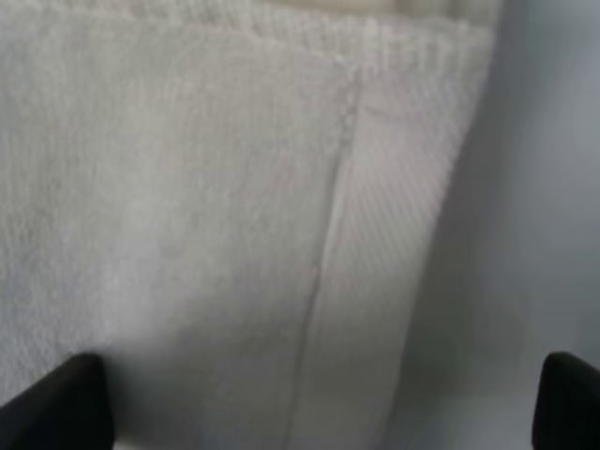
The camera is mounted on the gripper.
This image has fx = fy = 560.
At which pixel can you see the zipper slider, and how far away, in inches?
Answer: No zipper slider in view
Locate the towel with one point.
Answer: column 169, row 187
